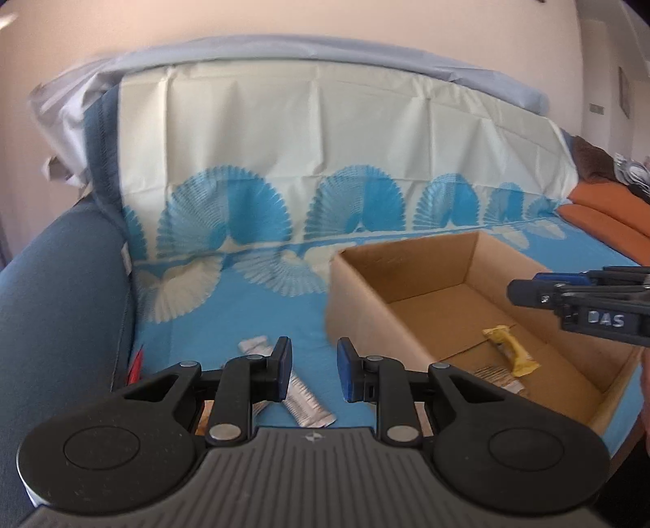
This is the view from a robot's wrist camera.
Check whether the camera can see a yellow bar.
Yep
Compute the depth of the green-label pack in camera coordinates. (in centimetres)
I can't see the green-label pack here.
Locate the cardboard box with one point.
(354, 280)
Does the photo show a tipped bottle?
Nope
